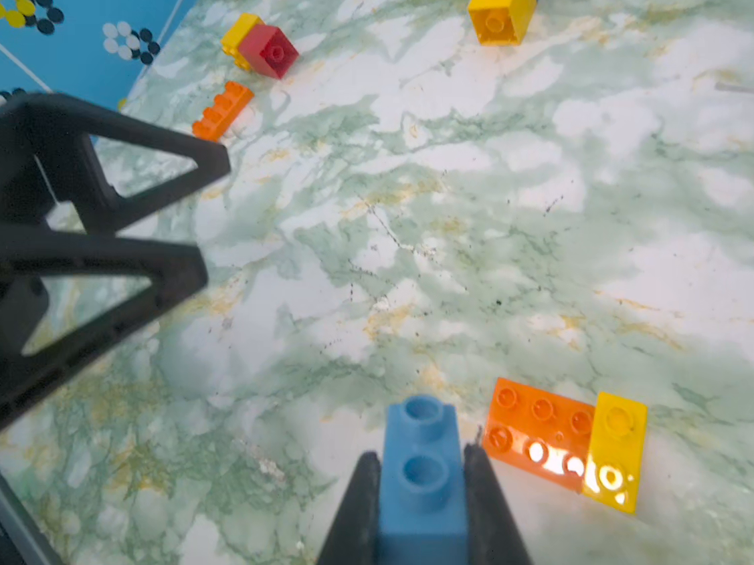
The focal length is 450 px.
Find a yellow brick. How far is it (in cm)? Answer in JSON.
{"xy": [500, 8], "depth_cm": 29.7}
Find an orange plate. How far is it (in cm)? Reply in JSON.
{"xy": [540, 423], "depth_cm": 19.3}
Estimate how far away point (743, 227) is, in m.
0.205
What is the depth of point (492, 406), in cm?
20.5
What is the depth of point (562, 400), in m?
0.193
